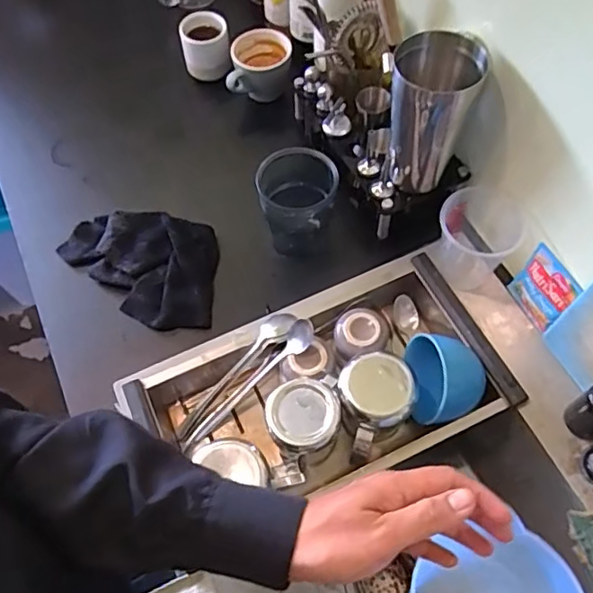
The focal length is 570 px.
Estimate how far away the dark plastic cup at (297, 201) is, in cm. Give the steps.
Opposite edges: (296, 146), (296, 256)
Real span ≈ 12.9 cm
Span in the image = 256 − 146 = 110 px
Depth = focal length × real span ÷ span in the image = 570 × 12.9 ÷ 110 = 66.8 cm
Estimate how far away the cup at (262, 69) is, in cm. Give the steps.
Opposite edges: (258, 28), (258, 102)
Real span ≈ 10.6 cm
Span in the image = 102 − 28 = 74 px
Depth = focal length × real span ÷ span in the image = 570 × 10.6 ÷ 74 = 81.6 cm
